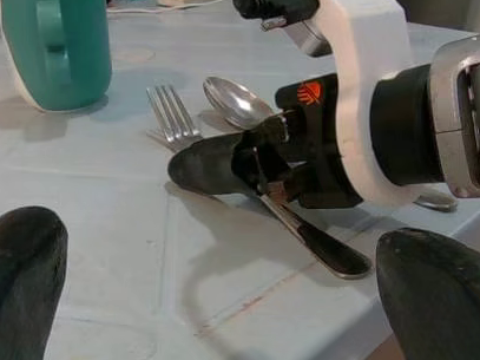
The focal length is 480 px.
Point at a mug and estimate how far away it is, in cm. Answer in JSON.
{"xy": [51, 11], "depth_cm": 30.7}
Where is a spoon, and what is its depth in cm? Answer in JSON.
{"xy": [235, 102], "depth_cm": 33.1}
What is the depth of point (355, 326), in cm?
18.6
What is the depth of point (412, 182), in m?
0.187
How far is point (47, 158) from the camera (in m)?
0.304
